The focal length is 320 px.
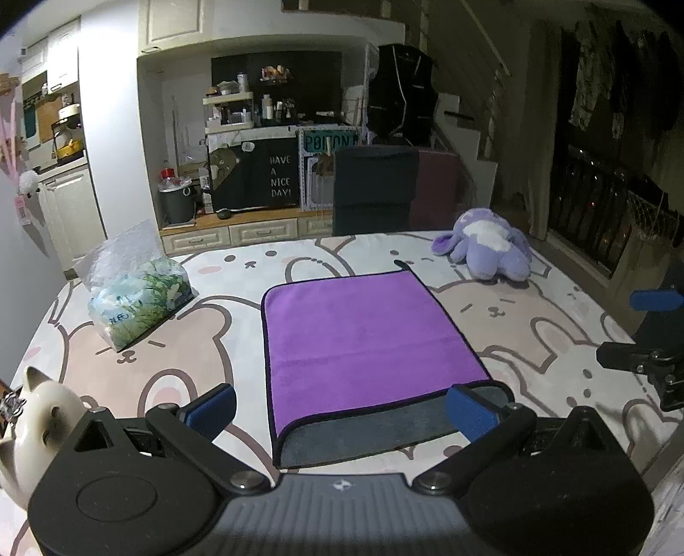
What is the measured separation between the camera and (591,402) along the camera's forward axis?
14.46 inches

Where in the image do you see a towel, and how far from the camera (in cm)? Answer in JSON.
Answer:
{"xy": [367, 337], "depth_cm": 47.1}

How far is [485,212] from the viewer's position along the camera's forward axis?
2.178 feet

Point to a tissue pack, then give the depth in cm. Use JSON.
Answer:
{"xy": [132, 294], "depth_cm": 42.1}

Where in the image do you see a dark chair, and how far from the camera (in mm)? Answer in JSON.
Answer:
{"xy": [376, 188], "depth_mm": 1312}

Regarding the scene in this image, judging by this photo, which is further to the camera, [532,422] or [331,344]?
[331,344]

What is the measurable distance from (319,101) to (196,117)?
0.956 meters

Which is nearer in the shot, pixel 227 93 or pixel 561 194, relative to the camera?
pixel 227 93

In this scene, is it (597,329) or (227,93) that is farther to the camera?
(227,93)

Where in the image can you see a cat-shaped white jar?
(38, 410)

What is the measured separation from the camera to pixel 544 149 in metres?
2.277

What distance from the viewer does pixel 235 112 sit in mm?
1747

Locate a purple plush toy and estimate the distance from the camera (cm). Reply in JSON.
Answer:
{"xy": [487, 248], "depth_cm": 59.4}

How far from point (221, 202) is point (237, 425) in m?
2.080

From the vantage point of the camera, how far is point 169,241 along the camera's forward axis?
2.031m

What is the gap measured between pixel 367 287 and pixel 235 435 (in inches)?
13.57

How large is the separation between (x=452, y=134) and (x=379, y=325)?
2161mm

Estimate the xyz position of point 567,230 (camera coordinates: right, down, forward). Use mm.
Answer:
(2203, -796, 2452)

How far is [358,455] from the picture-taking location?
32.2 centimetres

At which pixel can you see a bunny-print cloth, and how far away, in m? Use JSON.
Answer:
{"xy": [534, 334], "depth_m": 0.488}

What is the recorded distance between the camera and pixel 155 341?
17.63 inches

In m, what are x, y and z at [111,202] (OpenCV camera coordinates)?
(-1.593, -0.764, 1.705)

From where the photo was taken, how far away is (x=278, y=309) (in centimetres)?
51.5
